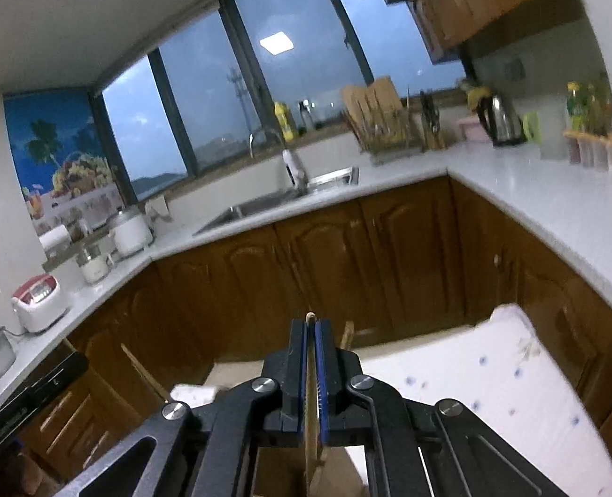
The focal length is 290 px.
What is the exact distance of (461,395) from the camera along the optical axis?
0.29 m

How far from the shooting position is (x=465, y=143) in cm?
119.5

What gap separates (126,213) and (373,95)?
1542mm

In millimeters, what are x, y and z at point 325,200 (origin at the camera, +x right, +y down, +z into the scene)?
(73, -177, 1067)

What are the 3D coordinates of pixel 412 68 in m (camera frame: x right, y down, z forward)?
(0.621, -1.060, 1.388)

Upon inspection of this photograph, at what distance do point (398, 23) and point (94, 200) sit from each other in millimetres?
2331

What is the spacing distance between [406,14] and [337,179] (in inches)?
46.11

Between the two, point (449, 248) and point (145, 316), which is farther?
point (145, 316)

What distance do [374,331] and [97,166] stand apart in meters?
2.20

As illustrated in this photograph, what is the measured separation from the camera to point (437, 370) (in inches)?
13.34

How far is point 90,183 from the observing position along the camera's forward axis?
64.77 inches

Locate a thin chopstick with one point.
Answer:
[311,371]

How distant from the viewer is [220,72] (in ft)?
5.19

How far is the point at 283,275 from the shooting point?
124.7 cm

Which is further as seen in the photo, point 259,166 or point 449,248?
point 259,166

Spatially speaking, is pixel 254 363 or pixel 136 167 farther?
pixel 136 167

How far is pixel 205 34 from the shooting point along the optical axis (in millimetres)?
1476

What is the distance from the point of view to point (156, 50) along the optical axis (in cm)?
153.7
